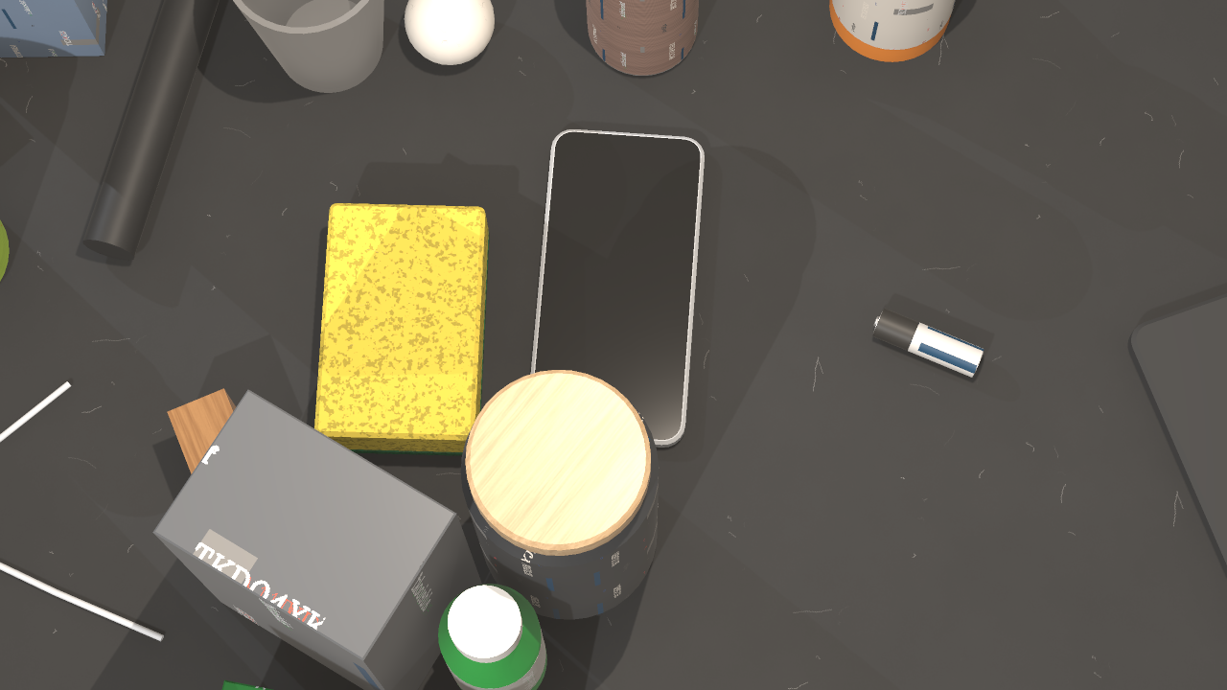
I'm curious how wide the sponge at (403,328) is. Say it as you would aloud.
seventy-four millimetres

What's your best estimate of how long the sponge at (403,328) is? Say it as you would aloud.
one hundred fourteen millimetres

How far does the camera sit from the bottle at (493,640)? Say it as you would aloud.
nine hundred seventy-four millimetres

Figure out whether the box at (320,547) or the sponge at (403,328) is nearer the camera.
the box

